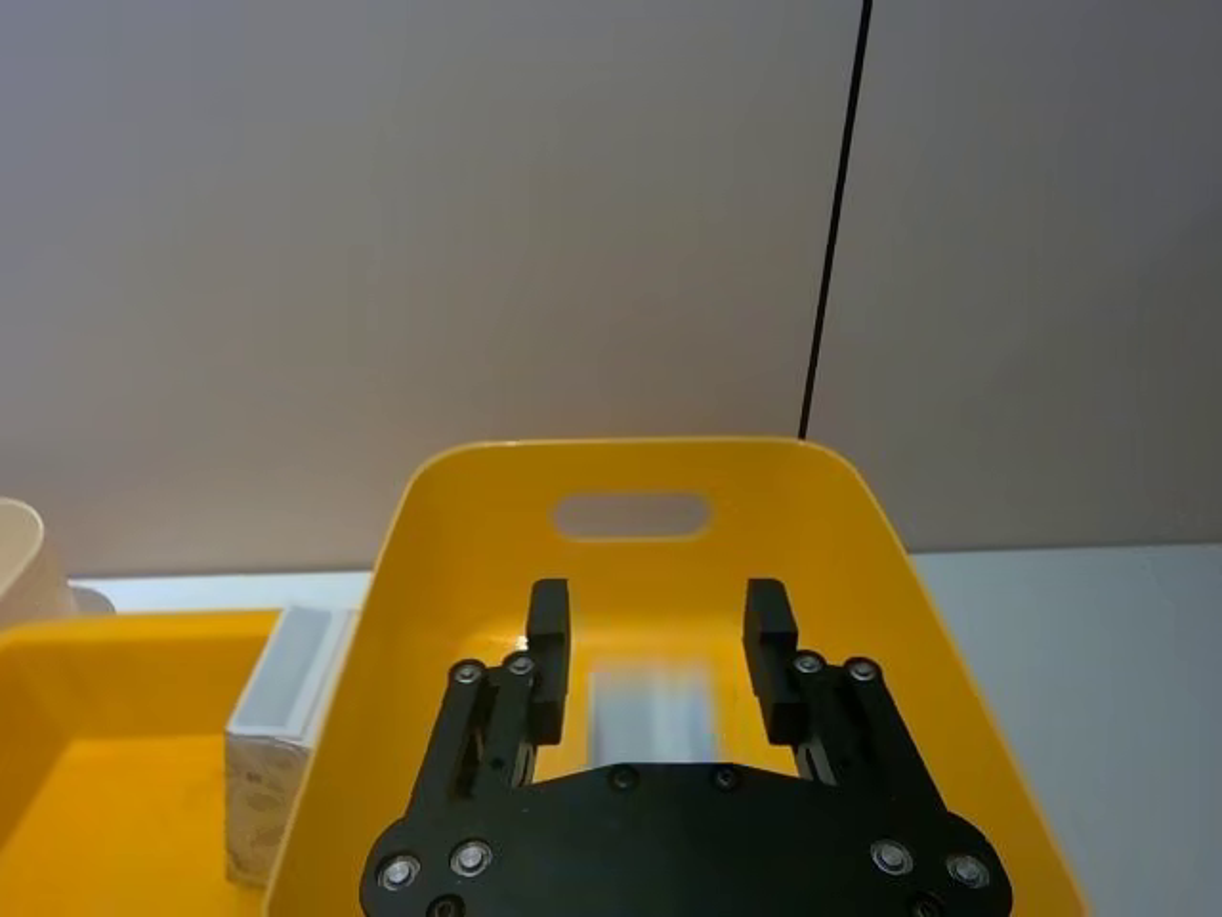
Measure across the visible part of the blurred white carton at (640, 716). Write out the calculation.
Real span ≈ 6.3 cm
Edge pixels: (589, 716), (715, 716)
Span in pixels = 715 − 589 = 126 px
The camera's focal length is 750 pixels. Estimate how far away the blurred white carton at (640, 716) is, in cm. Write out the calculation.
Distance from the camera = focal length × real span / span in pixels = 750 × 6.3 / 126 = 37.5 cm
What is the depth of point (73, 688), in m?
0.329
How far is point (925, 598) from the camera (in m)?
0.270
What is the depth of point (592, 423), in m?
0.406
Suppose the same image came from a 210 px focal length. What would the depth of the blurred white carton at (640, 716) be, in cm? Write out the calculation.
Distance from the camera = focal length × real span / span in pixels = 210 × 6.3 / 126 = 10.5 cm
